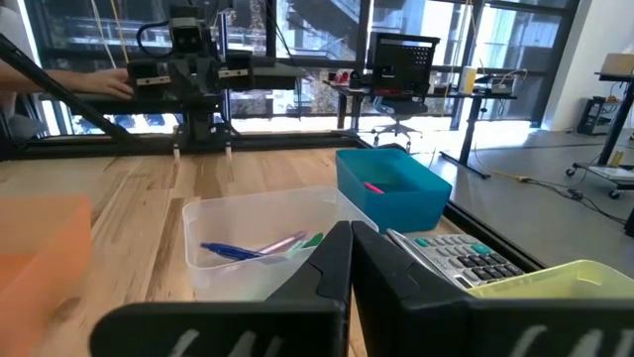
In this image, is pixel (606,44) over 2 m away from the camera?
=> Yes.
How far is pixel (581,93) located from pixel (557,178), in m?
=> About 2.23 m.
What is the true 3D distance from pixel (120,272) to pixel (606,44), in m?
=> About 5.99 m.
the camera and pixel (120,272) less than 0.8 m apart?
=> Yes.
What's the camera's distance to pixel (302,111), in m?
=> About 3.75 m.
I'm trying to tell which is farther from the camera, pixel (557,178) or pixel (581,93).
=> Pixel (581,93).
